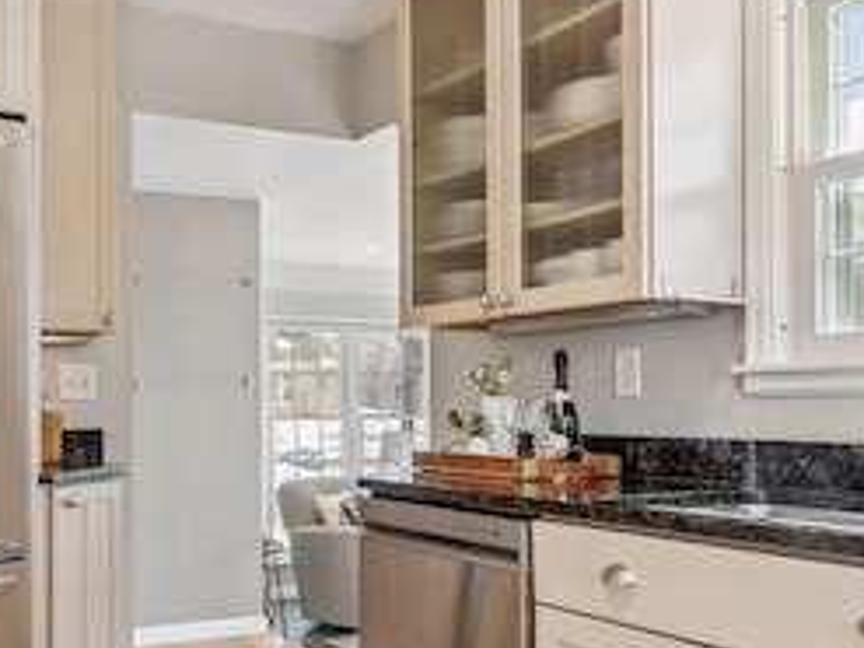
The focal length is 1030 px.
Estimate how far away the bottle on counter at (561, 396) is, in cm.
261.9
